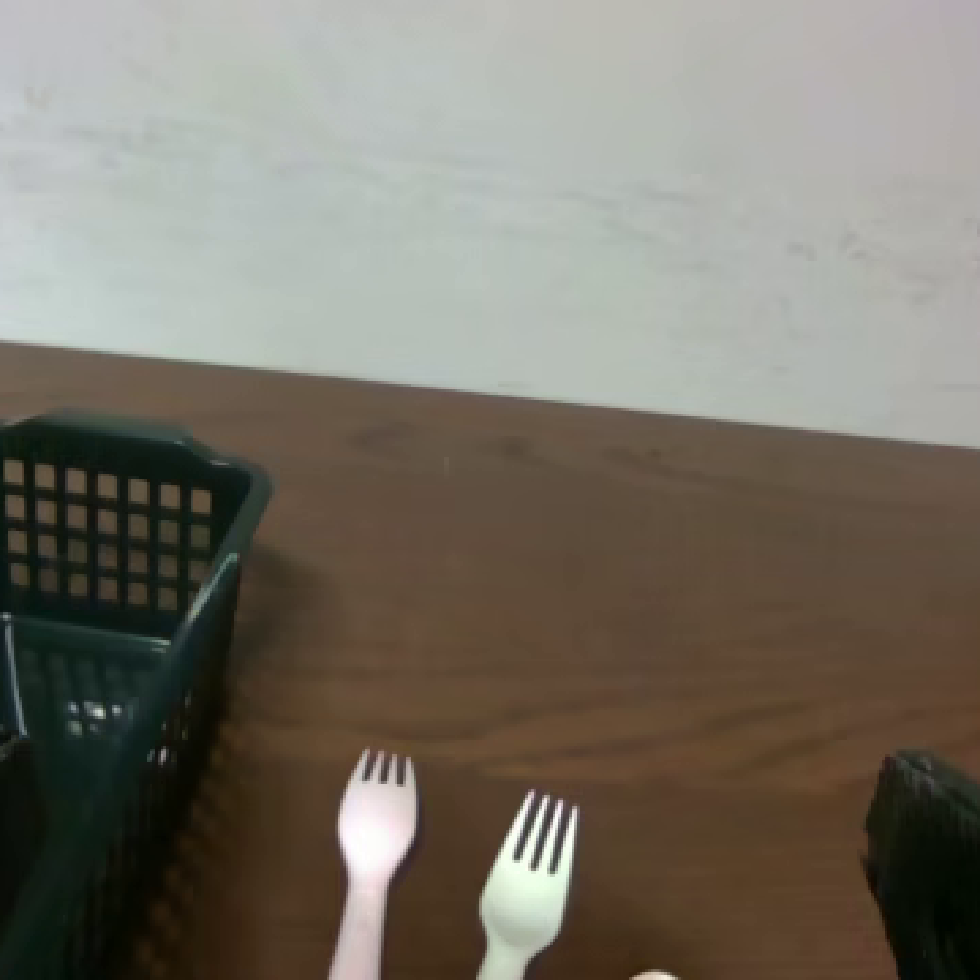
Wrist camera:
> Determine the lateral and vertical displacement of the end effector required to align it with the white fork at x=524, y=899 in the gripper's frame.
Right: 24 mm, down: 164 mm.
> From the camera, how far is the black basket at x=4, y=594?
349 mm.
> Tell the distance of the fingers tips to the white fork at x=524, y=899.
209 mm.
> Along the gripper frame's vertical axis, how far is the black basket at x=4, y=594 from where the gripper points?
Down: 113 mm.
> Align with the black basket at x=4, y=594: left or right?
Left.
